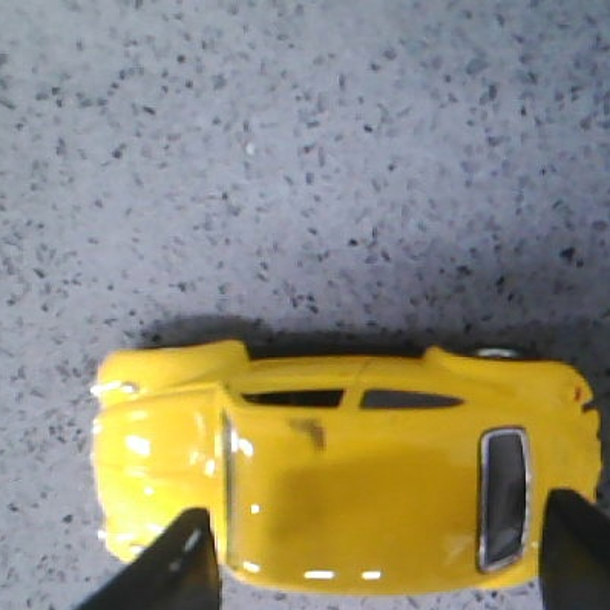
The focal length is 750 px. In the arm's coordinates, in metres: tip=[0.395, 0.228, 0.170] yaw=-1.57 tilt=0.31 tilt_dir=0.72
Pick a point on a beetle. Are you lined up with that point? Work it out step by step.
Beetle: pixel (348, 468)
Going straight down, the gripper lands at: (410, 519)
Gap right in the picture ≈ -0.011 m
Gap up in the picture ≈ 0.009 m
Picture right, in the arm's axes = (cos(yaw), sin(yaw)) = (cos(-1.57), sin(-1.57)) = (0.001, -1.000)
Picture up, in the arm's axes = (-sin(yaw), cos(yaw)) = (1.000, 0.001)
Move = gap right × picture right + gap up × picture up = -0.011 × (0.001, -1.000) + 0.009 × (1.000, 0.001) = (0.009, 0.011) m
Target = tip + move = (0.395, 0.228) + (0.009, 0.011) = (0.404, 0.239) m
Distance to move = √(0.009² + 0.011²) = 0.014 m
Lined up (within 0.02 m)? 0.014 < 0.02, so yes
